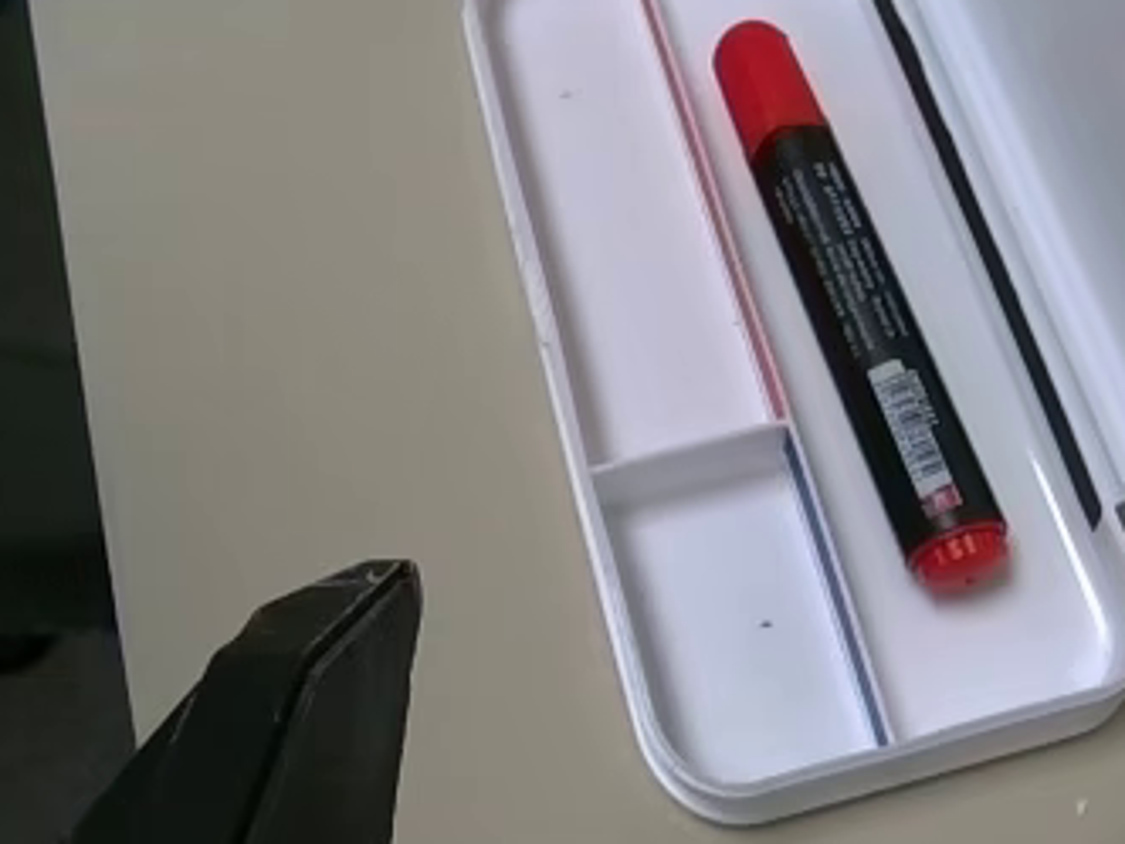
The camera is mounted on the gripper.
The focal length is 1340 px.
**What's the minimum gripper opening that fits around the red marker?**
0.7 in

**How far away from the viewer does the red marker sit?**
9.6 in

